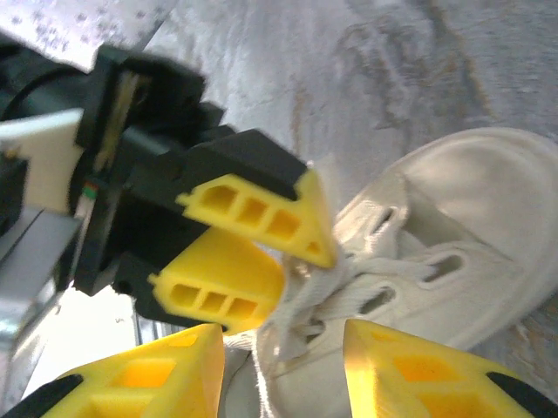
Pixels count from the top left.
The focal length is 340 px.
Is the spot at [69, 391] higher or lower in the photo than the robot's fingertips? lower
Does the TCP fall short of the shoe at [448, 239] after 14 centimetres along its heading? no
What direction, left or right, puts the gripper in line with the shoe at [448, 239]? right
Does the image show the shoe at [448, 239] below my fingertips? no
